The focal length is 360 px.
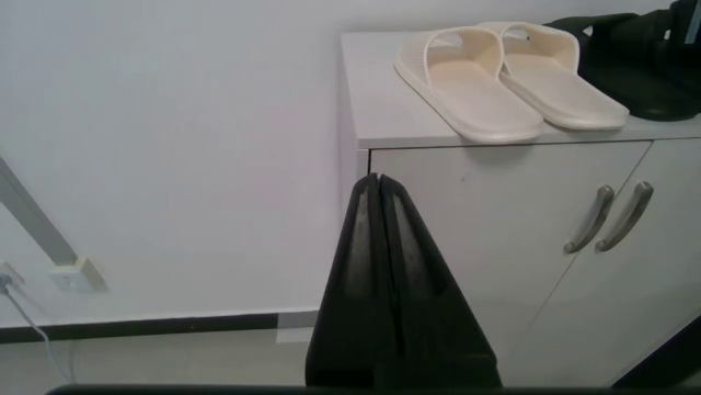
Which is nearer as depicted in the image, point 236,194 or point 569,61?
point 569,61

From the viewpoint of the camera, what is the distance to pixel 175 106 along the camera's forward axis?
1.543 feet

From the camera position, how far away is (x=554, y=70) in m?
0.298

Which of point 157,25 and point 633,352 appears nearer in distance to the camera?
point 157,25

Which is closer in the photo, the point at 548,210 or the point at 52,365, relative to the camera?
the point at 548,210

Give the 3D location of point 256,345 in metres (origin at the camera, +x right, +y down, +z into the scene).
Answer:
(-0.201, 0.308, 0.777)

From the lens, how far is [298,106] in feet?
1.590

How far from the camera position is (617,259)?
0.379 m

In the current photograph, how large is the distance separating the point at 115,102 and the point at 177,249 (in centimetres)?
27.1

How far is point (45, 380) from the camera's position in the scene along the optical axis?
71.0 cm

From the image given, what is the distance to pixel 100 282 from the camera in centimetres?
66.1

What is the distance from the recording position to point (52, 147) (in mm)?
488

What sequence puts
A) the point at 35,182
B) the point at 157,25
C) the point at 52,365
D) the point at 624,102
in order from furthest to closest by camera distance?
the point at 52,365 > the point at 35,182 > the point at 157,25 > the point at 624,102

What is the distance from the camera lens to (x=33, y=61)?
0.420m

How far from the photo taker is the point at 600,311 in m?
0.444

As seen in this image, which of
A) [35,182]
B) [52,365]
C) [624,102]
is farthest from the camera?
[52,365]

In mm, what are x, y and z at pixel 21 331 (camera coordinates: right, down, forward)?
(-676, 264, 732)

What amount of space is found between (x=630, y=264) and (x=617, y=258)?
0.030 m

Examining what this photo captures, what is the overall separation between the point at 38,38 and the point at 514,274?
594 mm

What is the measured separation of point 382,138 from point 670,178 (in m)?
0.269

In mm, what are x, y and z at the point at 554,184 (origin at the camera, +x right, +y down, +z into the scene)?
(171, -16, 294)

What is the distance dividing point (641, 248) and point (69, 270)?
82.7cm

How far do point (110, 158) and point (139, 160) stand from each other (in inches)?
1.57
